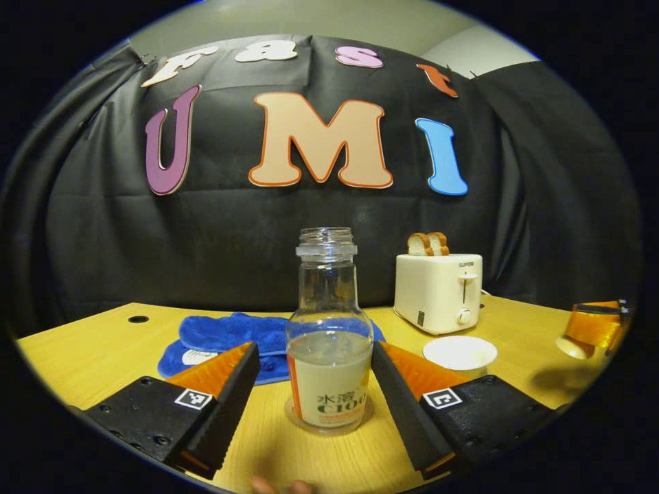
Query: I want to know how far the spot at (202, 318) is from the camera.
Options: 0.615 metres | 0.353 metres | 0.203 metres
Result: 0.353 metres
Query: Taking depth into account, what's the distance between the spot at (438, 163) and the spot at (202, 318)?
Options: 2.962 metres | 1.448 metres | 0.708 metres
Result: 0.708 metres
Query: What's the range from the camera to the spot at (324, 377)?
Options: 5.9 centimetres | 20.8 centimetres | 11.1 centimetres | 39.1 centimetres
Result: 11.1 centimetres
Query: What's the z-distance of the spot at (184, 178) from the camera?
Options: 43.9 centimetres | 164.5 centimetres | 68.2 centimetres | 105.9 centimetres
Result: 43.9 centimetres
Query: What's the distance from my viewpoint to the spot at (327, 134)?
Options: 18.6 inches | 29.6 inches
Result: 18.6 inches
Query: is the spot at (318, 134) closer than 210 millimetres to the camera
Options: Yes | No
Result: No
